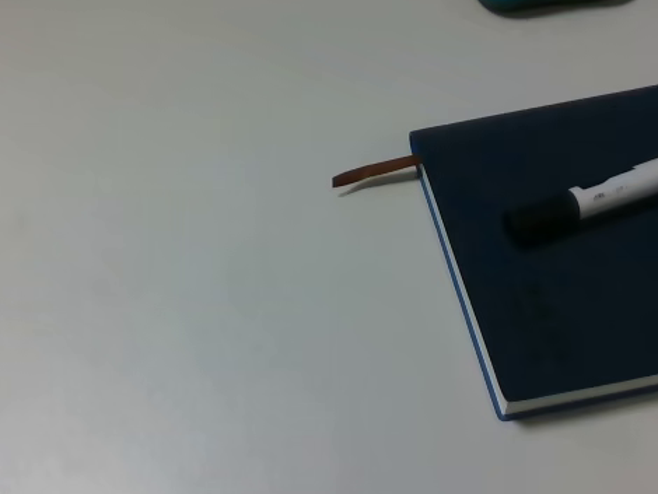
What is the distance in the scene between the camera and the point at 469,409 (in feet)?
1.203

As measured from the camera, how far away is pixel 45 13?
0.514 meters

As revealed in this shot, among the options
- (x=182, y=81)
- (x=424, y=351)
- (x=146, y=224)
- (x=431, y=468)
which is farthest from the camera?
(x=182, y=81)

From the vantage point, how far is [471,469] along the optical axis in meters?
0.352

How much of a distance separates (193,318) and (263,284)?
0.037 metres

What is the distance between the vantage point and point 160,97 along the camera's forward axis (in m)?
0.474

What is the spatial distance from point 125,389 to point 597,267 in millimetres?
218

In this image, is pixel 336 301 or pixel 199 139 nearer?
pixel 336 301

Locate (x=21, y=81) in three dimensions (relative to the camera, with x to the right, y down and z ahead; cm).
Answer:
(-17.4, -9.3, 48.3)

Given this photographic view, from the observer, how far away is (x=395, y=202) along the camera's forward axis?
0.429m

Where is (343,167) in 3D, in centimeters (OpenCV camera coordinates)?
(0.8, -4.1, 44.2)

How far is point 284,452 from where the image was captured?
35.8cm

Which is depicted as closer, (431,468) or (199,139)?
(431,468)

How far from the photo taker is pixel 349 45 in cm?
49.1

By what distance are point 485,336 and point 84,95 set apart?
262 millimetres

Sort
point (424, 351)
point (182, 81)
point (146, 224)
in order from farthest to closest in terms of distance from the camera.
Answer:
1. point (182, 81)
2. point (146, 224)
3. point (424, 351)

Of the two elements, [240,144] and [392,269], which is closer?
[392,269]

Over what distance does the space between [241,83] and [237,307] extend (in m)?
0.144

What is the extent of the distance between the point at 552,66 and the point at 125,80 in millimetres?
238

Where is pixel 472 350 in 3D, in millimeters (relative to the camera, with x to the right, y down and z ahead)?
(64, 47, 382)

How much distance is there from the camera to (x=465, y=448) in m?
0.357

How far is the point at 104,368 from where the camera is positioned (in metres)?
0.383

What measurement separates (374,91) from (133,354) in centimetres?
19.6
